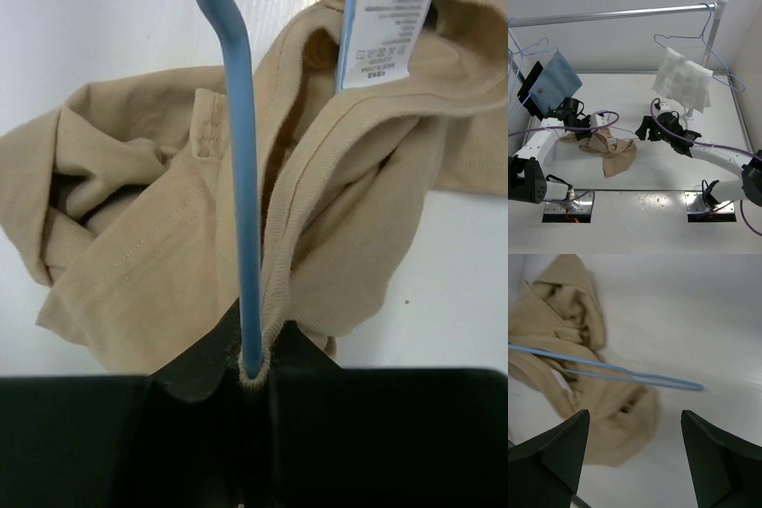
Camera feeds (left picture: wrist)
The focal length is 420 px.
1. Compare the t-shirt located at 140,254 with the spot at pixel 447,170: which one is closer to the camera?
the t-shirt located at 140,254
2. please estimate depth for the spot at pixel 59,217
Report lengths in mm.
approximately 200 mm
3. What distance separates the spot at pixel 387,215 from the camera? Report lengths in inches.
approximately 5.7 in
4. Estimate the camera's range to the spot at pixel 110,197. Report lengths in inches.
approximately 8.1 in
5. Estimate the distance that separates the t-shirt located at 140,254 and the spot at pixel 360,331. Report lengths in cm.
approximately 14.9 cm
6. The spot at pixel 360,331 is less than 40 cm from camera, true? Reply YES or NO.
YES
